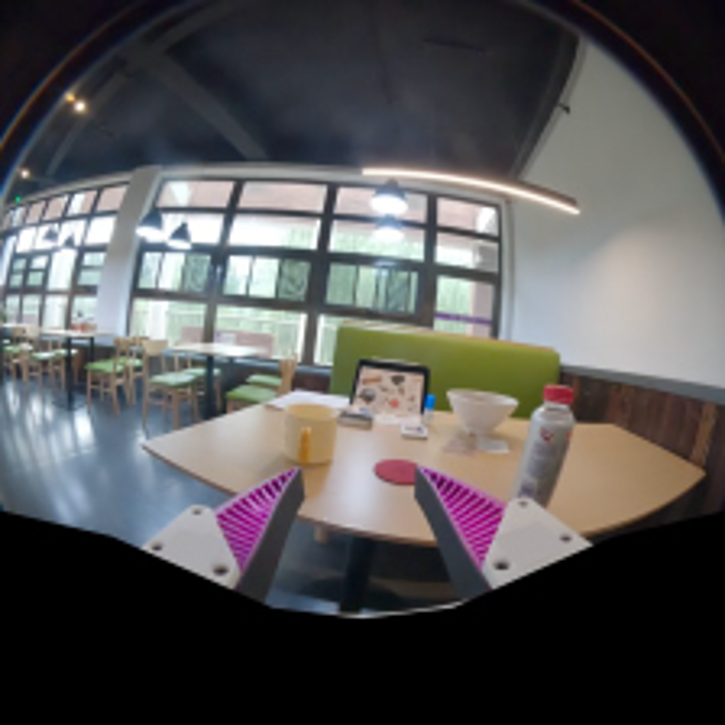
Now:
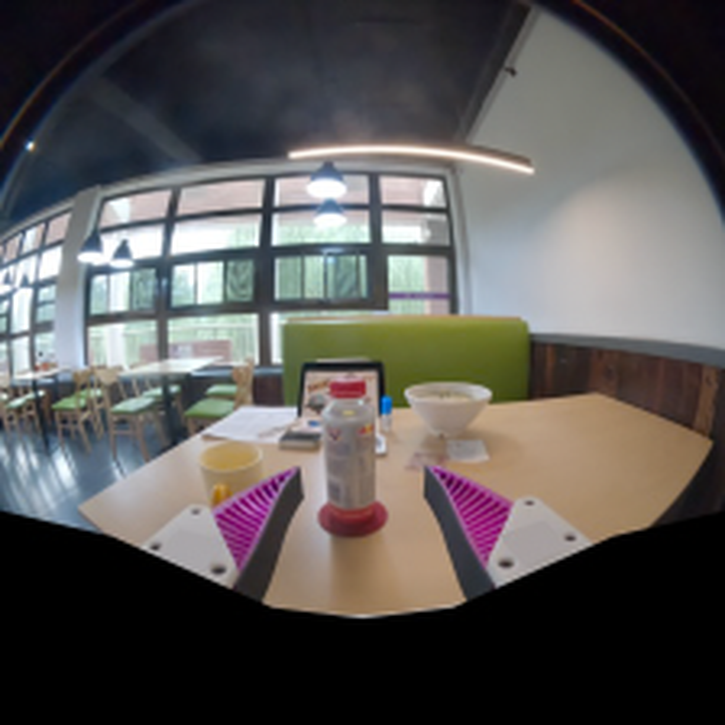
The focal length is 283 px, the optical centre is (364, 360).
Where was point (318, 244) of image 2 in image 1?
[372, 255]
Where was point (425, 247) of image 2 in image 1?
[474, 272]
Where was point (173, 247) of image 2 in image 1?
[231, 237]
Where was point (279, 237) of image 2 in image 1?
[335, 244]
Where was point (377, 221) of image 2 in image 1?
[431, 241]
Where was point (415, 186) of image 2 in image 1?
[471, 211]
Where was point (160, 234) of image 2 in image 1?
[219, 223]
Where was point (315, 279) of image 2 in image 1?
[365, 289]
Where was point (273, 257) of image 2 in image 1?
[329, 262]
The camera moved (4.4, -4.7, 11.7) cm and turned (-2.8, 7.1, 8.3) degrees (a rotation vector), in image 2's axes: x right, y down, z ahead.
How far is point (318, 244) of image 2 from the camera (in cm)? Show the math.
Same point in image 1: (372, 255)
Lens distortion: too large to triangulate
Estimated depth ≈ 288.8 cm
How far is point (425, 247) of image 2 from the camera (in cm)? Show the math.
Same point in image 1: (474, 272)
Lens distortion: too large to triangulate
Estimated depth ≈ 293.1 cm
